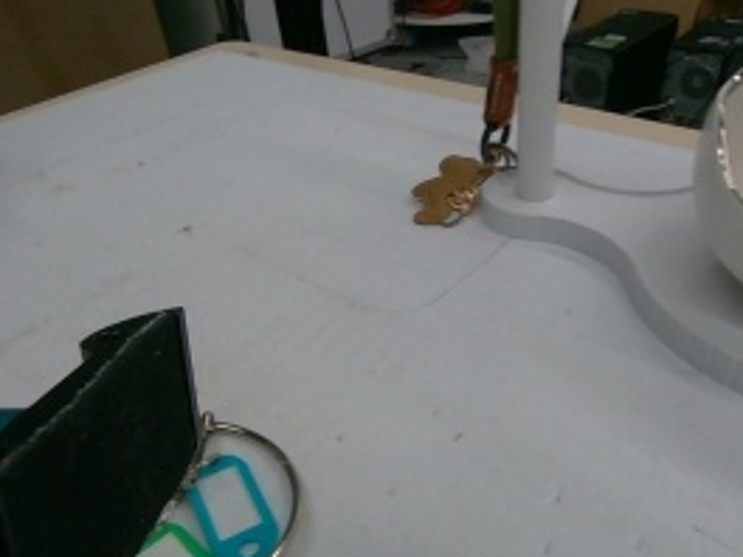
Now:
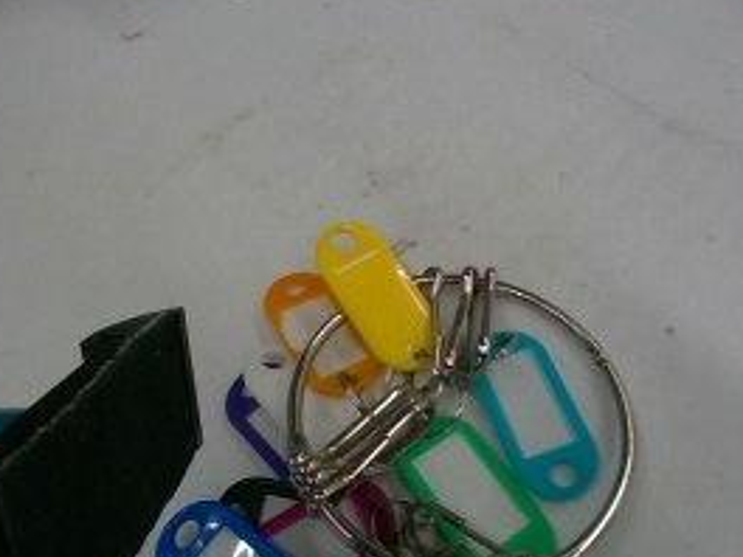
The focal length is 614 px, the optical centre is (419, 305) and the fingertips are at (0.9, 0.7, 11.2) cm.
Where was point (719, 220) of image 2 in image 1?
[379, 360]
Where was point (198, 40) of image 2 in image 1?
out of view
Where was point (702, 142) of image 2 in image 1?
[374, 312]
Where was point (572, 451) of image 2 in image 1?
[258, 530]
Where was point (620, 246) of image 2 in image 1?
[310, 386]
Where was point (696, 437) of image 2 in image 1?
[351, 504]
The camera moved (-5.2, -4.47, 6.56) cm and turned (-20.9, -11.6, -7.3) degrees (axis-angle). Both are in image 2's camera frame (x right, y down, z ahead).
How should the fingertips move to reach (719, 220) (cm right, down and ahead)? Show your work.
In image 1: (379, 360)
Lens distortion: small
With the camera's turn undone = (379, 360) rotated by (20.9, 11.6, 7.3) degrees = (514, 133)
Shift in x = 514 − 719 = -205 px
Pixels from centre = 514 − 419 = 95 px
Depth = (focal length × move right − pixels from centre × move ahead) / shift = (614 × (-5.2) − 95 × 6.56) / (-205) = (-3192.8 − 623.2) / (-205) = -3816 / (-205) = 18.6 cm
Right of the camera = (x − centre x) × depth / focal length = (719 − 419) × 18.6 / 614 = 9.1 cm
Down from the camera = (y − centre y) × depth / focal length = (220 − 305) × 18.6 / 614 = -2.6 cm
Offset = (right, down, depth) − fingertips = (9.1, -2.6, 18.6) − (0.9, 0.7, 11.2) = (8.2, -3.3, 7.4) cm
If I closed now, would that point be between the fingertips? no
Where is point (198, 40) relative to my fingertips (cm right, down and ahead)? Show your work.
In image 1: out of view, so can't triangulate
Depth by eye ≈ 27.4 cm
Right of the camera = (x − centre x) × depth / focal length = (198 − 419) × 27.4 / 614 = -9.9 cm
Down from the camera = (y − centre y) × depth / focal length = (40 − 305) × 27.4 / 614 = -11.8 cm
Offset = (right, down, depth) − fingertips = (-9.9, -11.8, 27.4) − (0.9, 0.7, 11.2) = (-10.8, -12.5, 16.2) cm
If I closed now, would that point be between the fingertips? no
